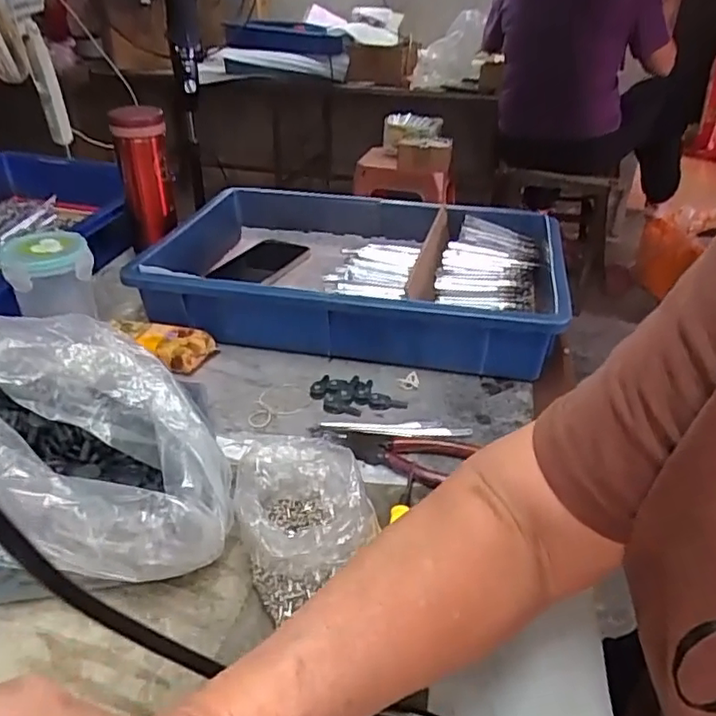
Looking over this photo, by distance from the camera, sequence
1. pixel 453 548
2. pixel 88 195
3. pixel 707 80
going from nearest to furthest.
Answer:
1. pixel 453 548
2. pixel 88 195
3. pixel 707 80

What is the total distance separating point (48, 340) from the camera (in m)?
0.409

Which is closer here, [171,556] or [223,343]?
[171,556]

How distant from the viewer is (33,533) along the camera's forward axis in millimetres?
350

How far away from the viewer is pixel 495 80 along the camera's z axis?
5.480ft

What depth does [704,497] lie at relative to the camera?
22.1cm

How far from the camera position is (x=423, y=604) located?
0.253 meters

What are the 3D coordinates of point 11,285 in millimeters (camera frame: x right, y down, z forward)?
(-307, -65, 539)

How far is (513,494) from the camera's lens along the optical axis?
0.941 ft

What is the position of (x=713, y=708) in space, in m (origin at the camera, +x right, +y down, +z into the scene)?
(0.126, 0.124, 0.216)

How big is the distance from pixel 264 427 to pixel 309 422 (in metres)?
0.039

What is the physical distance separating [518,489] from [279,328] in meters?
0.347

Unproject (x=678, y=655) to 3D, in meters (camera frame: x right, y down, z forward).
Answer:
(0.120, 0.111, 0.227)

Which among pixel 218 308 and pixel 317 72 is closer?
pixel 218 308

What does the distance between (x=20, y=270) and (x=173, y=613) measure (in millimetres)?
338

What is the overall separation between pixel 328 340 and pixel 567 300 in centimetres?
21.8

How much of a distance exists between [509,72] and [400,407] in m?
1.187

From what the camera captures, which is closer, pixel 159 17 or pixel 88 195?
pixel 88 195

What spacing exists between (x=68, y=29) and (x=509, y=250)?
1778 mm

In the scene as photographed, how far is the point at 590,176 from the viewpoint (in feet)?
4.944

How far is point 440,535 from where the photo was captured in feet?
0.901

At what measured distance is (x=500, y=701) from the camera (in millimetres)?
322

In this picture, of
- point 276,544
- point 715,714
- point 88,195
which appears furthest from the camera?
point 88,195
